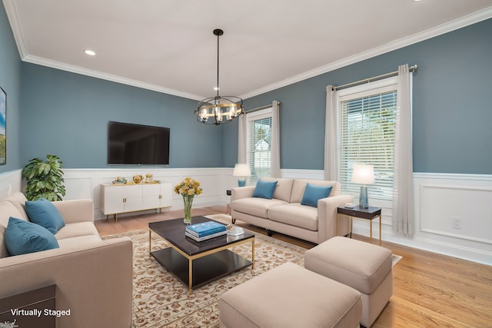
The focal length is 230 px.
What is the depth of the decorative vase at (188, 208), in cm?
271.5
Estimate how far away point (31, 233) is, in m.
1.294
